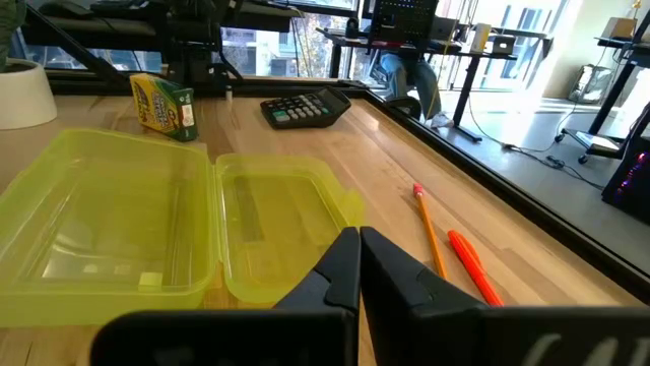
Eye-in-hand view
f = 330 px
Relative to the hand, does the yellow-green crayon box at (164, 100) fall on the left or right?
Left.

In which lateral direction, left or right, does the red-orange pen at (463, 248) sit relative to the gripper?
Right.

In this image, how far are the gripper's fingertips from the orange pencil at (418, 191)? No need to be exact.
13 in.

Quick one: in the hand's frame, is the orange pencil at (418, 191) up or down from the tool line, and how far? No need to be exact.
4 in down.

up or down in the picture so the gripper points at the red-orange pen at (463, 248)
Down.

